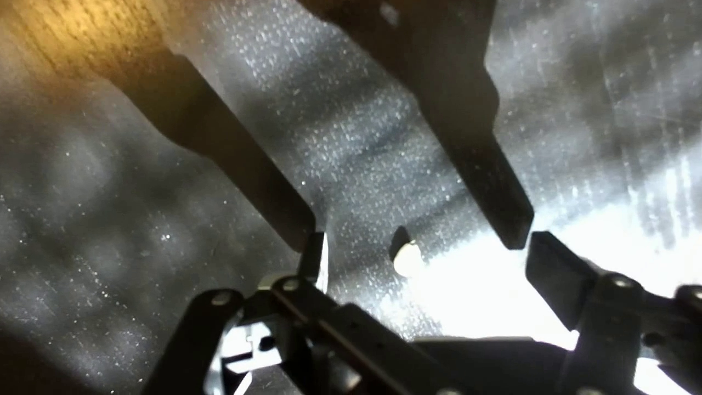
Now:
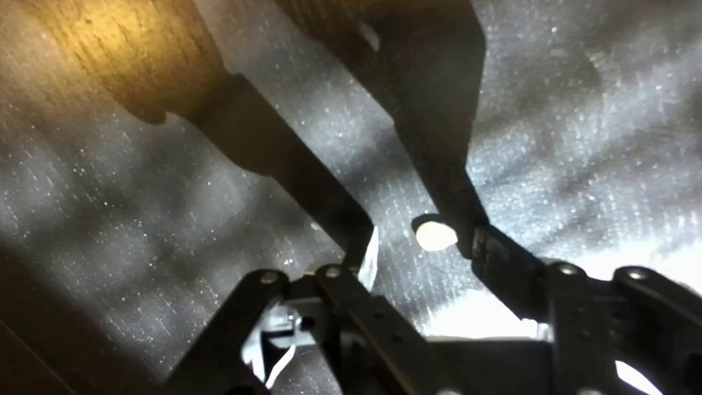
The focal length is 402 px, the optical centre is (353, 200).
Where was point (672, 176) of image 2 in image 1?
[559, 143]
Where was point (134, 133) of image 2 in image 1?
out of view
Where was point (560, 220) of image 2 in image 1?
[445, 191]
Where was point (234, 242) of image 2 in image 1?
[104, 217]
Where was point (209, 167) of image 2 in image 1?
[64, 136]
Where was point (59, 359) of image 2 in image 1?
out of view
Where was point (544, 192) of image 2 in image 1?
[426, 162]
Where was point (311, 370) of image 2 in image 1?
hidden
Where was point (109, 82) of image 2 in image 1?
out of view
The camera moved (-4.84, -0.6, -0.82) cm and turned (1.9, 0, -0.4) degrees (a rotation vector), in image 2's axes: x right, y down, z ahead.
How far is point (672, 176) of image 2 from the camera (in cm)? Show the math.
Match in image 1: (559, 143)
Lens distortion: small
Without the rotation = (559, 143) rotated by (-1.9, 0, 0.4) degrees = (559, 158)
Parallax in x = 559 - 672 = -113 px
Pixels from centre = 559 - 353 = 206 px
Depth = (focal length · move right - pixels from centre · move ahead) / parallax = (402 · (-4.84) - 206 · (-0.82)) / (-113) = (-1945.68 - (-168.92)) / (-113) = -1776.76 / (-113) = 15.7 cm
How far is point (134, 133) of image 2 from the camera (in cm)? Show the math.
Match in image 1: out of view, so can't triangulate
Depth ≈ 14.7 cm
